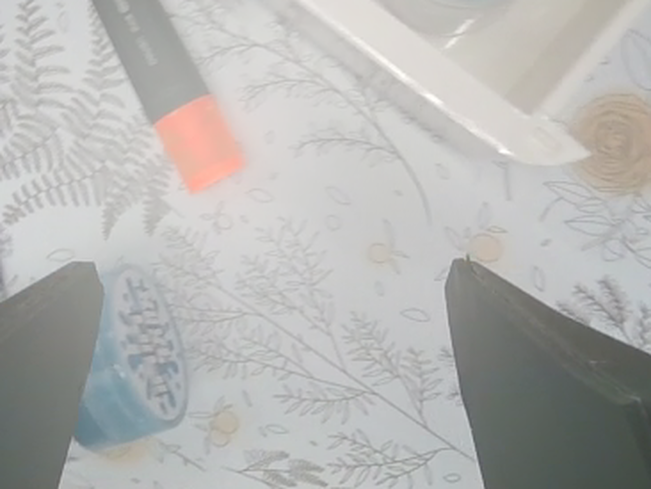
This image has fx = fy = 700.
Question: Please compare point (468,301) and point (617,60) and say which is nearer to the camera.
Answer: point (468,301)

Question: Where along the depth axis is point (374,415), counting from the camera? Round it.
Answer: 30cm

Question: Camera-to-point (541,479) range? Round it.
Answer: 10cm

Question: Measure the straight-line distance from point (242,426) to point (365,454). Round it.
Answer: 5cm

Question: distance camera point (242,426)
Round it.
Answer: 30cm

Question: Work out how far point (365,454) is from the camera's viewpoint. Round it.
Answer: 30cm

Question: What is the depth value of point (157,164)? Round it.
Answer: 29cm

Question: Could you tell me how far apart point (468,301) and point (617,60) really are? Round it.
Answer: 18cm

